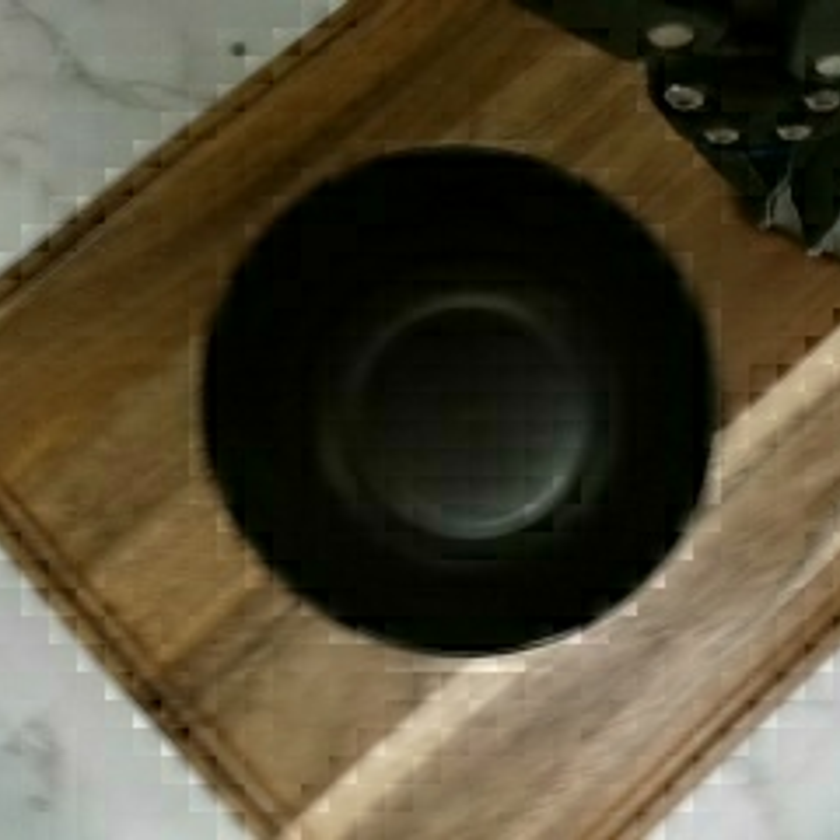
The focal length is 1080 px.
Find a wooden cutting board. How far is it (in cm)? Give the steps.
Pixel: (358, 740)
Endpoints: (199, 121), (768, 705)
Size in the image = √((768 - 199)² + (705 - 121)²) = 815 px
Physical size ≈ 31.6 cm
Distance from the camera = focal length × physical size / size in the image = 1080 × 31.6 / 815 = 41.9 cm
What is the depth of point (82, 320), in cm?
41.1
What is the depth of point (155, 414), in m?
0.41
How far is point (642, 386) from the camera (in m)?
0.40
